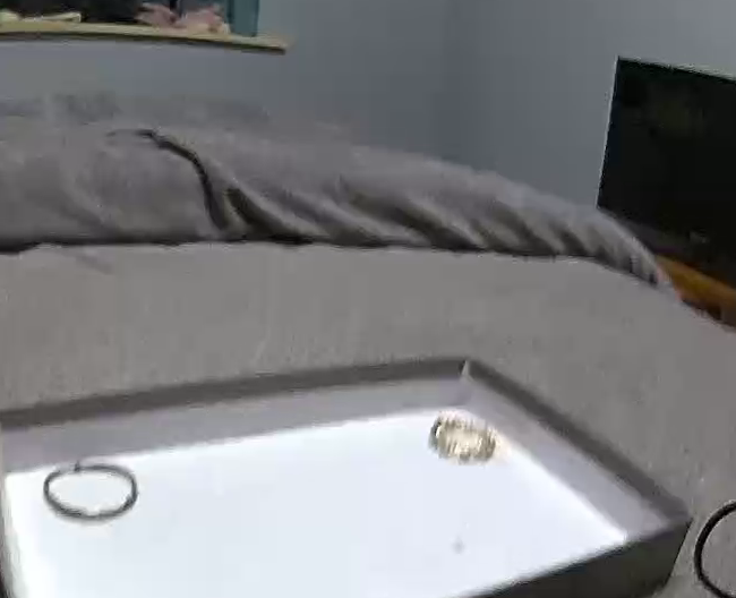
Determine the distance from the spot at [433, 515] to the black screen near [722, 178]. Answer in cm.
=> 156 centimeters or so.
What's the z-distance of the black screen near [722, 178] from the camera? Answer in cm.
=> I'd estimate 156 centimeters.
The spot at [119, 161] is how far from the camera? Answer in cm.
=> Maybe 78 centimeters.
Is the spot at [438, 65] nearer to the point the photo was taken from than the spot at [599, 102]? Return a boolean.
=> false
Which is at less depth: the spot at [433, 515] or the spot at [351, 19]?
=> I'd say the spot at [433, 515].
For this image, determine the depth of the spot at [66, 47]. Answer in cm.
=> It's 206 centimeters away.
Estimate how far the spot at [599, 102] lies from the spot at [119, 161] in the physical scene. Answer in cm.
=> About 172 centimeters, straight-line.
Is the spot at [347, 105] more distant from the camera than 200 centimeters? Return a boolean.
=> true
